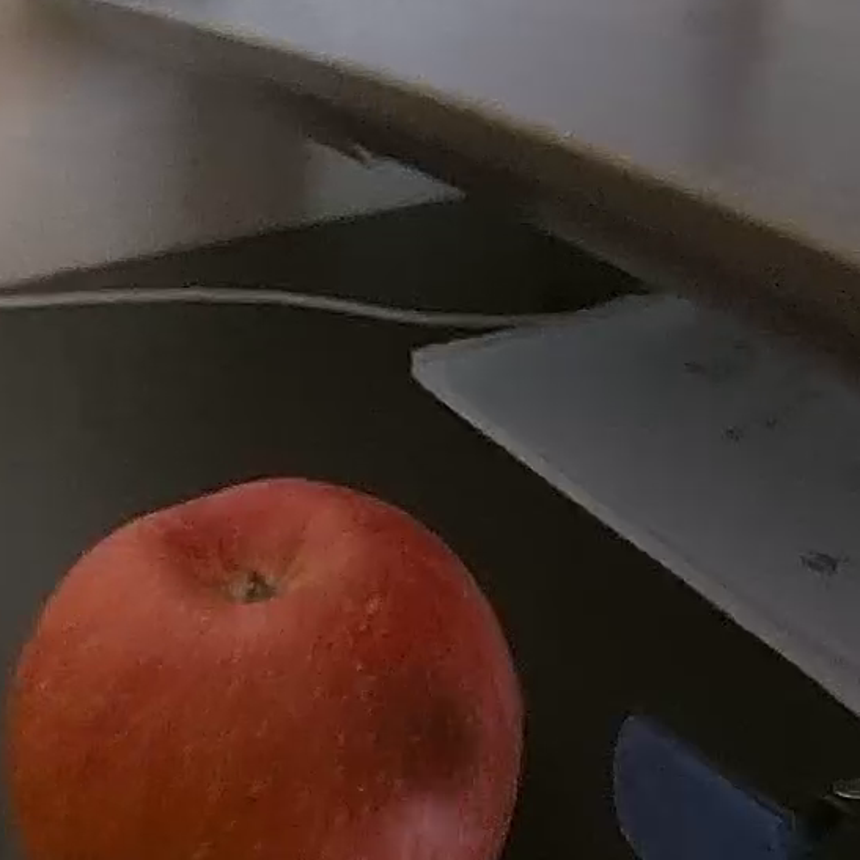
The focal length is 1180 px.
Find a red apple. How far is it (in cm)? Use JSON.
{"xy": [261, 717], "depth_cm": 16.2}
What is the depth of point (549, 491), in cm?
31.4
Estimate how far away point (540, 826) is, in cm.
21.6
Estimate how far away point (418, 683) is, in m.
0.17
